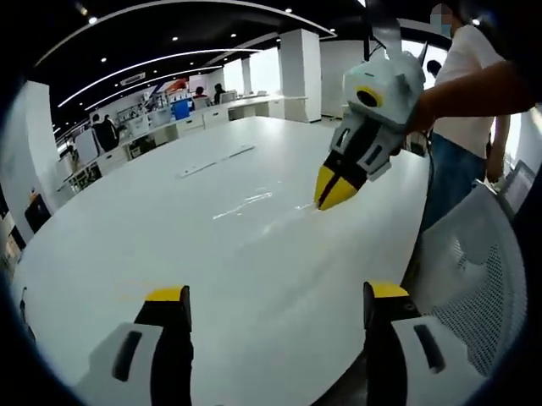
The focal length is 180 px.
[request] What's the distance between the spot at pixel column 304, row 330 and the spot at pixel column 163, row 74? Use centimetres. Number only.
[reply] 723.3
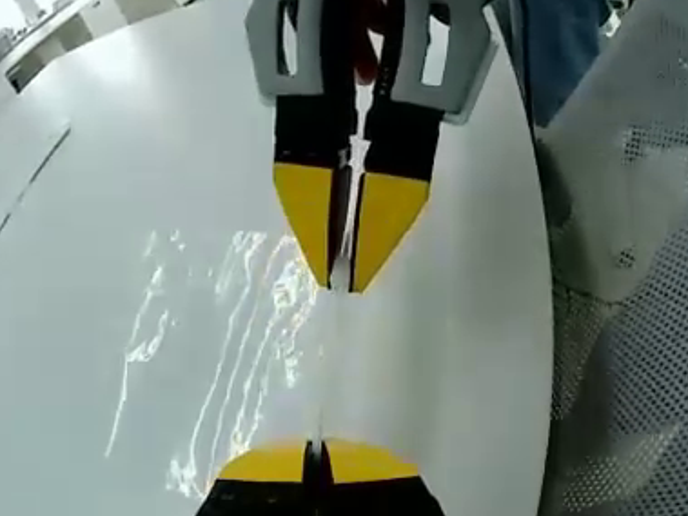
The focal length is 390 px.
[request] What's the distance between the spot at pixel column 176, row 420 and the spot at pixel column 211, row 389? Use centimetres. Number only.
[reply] 2.8
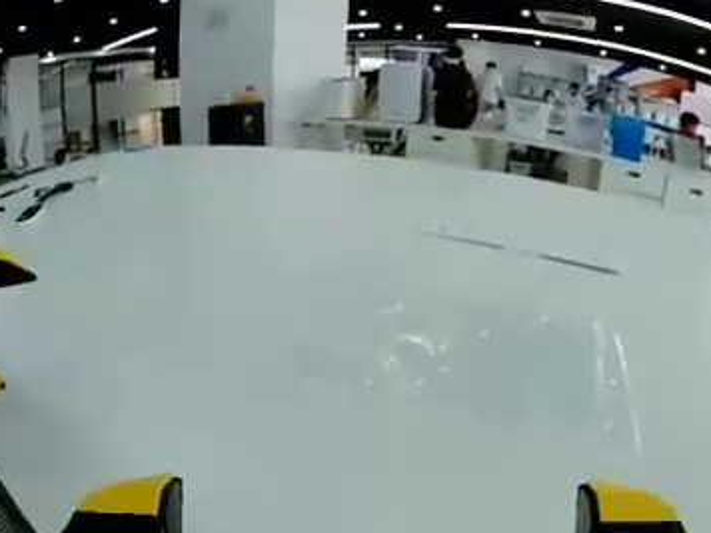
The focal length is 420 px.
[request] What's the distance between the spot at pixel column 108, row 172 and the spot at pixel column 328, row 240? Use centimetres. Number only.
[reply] 96.2
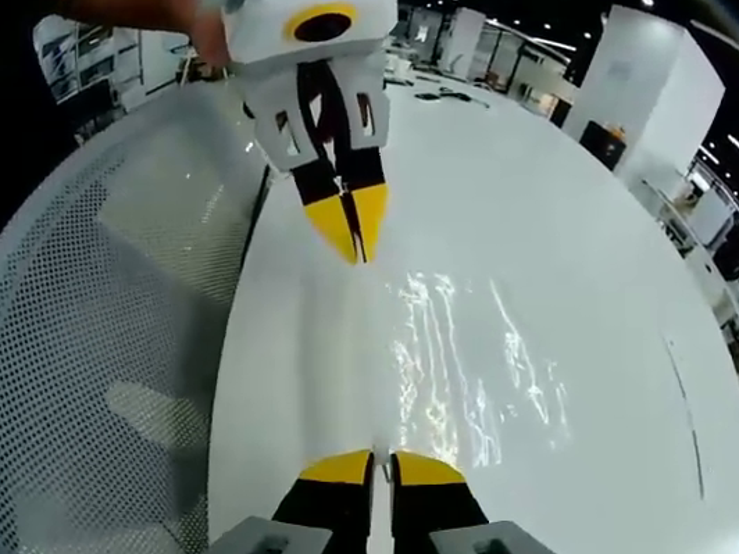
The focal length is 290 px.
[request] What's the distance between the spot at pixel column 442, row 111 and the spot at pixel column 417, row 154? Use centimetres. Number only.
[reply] 37.4
